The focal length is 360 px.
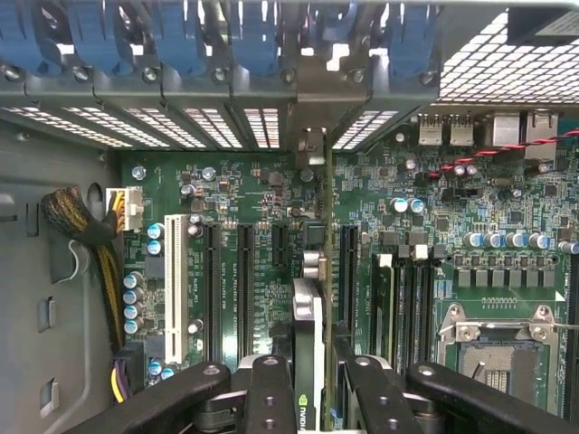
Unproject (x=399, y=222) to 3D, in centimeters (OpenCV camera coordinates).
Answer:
(6.8, 0.1, 21.7)

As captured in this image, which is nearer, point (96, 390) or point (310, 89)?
point (310, 89)

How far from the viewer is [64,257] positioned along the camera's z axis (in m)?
0.168

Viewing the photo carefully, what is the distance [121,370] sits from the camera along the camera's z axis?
0.640 ft

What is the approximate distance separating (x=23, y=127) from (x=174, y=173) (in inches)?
3.28

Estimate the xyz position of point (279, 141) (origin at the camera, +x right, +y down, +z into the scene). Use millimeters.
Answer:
(-5, -41, 181)

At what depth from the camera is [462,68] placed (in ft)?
0.441

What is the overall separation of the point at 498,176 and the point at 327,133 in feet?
0.429

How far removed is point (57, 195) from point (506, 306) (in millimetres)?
252

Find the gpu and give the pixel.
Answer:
[308,335]

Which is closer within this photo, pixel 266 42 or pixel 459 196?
pixel 266 42

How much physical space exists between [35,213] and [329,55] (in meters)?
0.136

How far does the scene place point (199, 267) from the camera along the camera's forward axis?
0.217 metres

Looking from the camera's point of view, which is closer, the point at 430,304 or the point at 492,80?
the point at 492,80

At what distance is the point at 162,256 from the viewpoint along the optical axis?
21.1 centimetres

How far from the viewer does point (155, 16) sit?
88 mm

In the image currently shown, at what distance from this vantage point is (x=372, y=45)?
103mm

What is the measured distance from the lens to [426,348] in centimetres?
21.8
